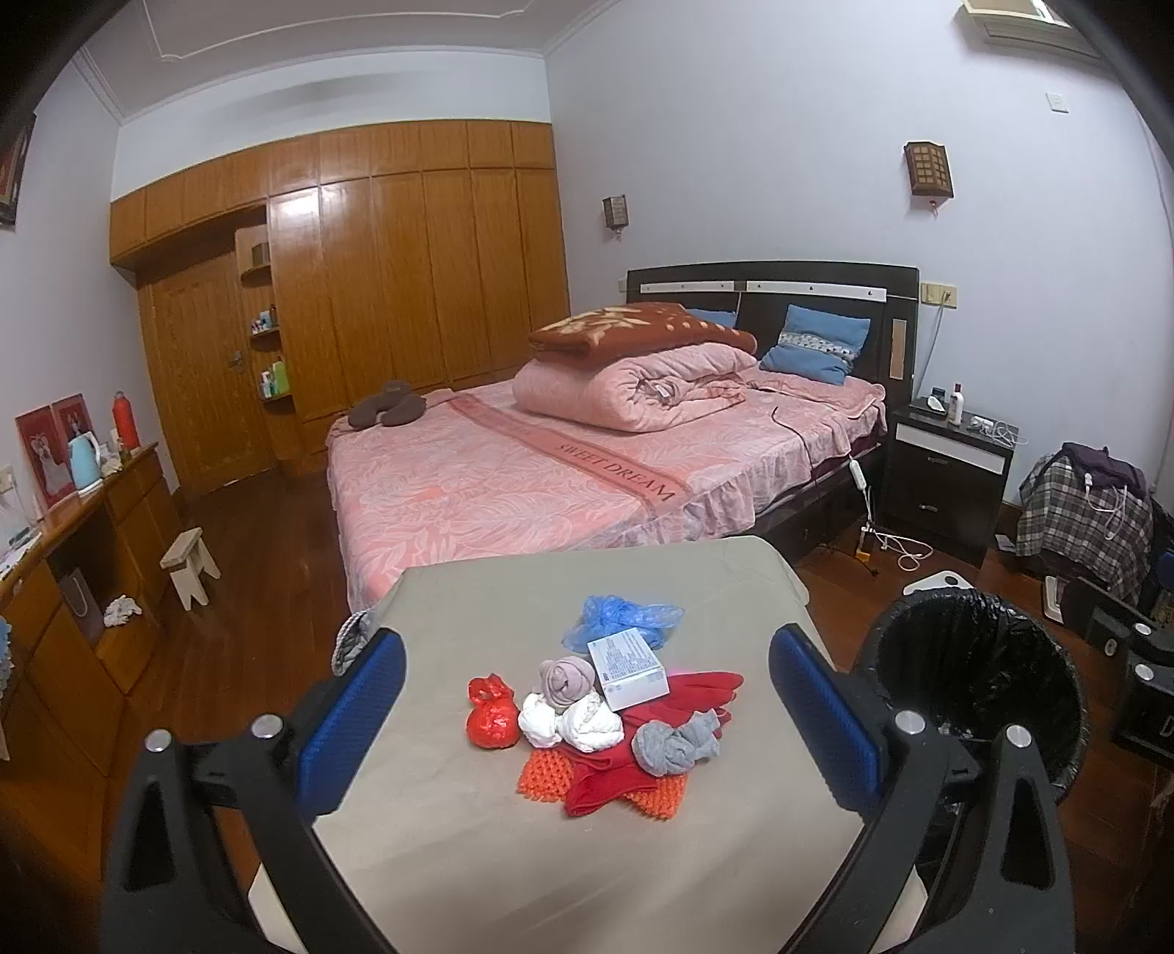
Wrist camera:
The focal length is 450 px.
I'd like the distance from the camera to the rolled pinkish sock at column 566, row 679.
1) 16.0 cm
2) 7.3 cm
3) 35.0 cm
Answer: 3) 35.0 cm
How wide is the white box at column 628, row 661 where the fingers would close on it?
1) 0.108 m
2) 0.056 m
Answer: 2) 0.056 m
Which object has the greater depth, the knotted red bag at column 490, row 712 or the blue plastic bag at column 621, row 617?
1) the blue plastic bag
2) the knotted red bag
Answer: 1) the blue plastic bag
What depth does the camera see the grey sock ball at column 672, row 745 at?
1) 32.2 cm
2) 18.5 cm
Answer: 1) 32.2 cm
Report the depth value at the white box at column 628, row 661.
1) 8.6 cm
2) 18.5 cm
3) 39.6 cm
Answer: 3) 39.6 cm
